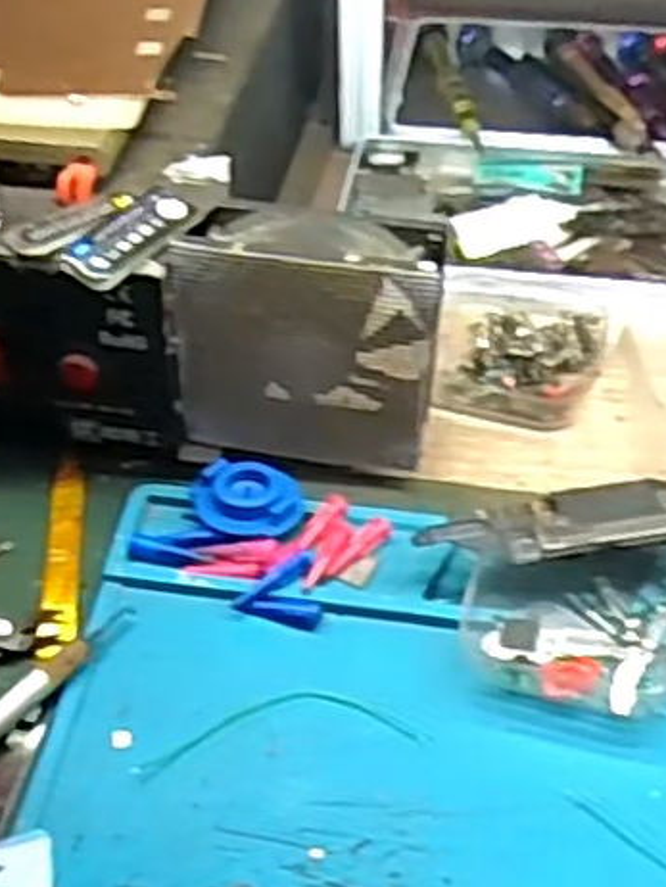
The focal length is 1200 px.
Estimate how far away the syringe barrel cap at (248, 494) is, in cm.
38.5
